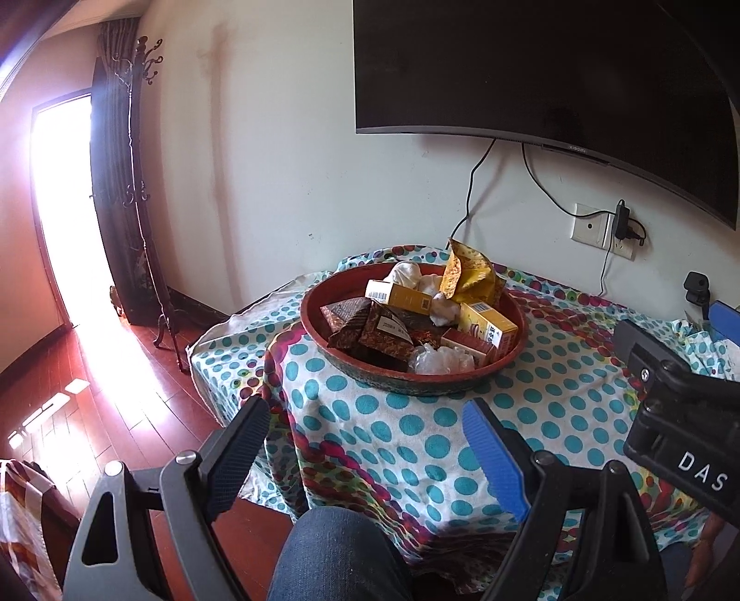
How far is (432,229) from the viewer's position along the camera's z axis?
0.680 metres

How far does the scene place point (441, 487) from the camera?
0.244 m

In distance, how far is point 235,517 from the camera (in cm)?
63.3

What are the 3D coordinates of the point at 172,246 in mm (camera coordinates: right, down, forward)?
(-1263, -480, 1512)

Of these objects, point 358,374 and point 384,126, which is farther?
point 384,126

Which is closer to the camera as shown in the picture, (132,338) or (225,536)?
(225,536)

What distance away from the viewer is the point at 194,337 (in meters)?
1.368

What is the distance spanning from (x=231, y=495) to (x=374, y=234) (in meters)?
0.763

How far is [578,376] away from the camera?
0.304m

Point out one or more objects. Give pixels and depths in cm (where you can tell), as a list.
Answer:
- dark wrought-iron coat stand (138, 185): 85.4 cm
- large flat television (545, 69)
- red-brown wooden floor (115, 407)
- crumpled gold foil bag (467, 268): 40.2 cm

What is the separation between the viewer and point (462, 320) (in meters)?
0.384

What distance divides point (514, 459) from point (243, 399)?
501 millimetres

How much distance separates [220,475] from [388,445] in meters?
0.233

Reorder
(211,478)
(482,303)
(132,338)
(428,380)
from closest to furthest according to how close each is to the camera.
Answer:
1. (211,478)
2. (428,380)
3. (482,303)
4. (132,338)

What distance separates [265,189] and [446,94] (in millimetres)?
708

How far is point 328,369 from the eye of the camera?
335 mm

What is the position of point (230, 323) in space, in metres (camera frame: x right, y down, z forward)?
(-0.354, 0.011, 0.690)

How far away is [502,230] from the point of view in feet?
1.922
